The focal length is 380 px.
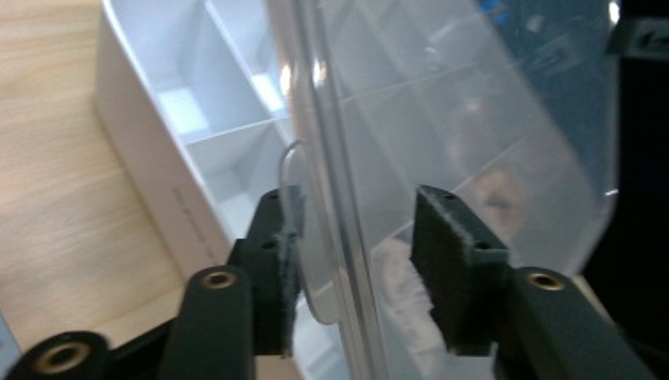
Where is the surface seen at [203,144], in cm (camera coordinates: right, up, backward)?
(-5.7, 2.0, -16.6)

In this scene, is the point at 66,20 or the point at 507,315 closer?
the point at 507,315

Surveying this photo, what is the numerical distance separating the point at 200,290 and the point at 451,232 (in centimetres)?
5.2

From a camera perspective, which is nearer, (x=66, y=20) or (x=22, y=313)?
(x=22, y=313)

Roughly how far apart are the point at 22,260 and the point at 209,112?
11.5 cm

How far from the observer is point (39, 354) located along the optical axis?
5.0cm

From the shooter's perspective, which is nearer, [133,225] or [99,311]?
[99,311]

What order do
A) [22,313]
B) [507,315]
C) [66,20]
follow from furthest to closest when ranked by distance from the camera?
[66,20] > [22,313] > [507,315]

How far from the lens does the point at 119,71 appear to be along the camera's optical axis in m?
0.146

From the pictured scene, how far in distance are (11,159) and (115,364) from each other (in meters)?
0.162

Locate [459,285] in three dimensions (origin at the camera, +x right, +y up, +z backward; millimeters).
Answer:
(26, -19, -79)

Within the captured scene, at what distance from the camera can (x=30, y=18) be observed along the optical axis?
191 millimetres

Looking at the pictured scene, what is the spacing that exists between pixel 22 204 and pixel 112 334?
69mm

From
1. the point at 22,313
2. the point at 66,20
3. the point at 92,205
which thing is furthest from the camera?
the point at 66,20

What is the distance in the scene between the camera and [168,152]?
5.48 inches

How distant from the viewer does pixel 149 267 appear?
17.9 cm

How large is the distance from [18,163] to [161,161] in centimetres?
7.5

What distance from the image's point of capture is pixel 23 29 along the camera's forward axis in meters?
0.188

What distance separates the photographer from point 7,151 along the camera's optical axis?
0.165 metres

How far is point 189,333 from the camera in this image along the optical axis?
52mm

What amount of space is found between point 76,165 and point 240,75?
0.090 meters

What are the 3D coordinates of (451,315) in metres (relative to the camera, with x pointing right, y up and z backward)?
(0.025, -0.027, -0.083)

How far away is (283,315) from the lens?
0.236ft
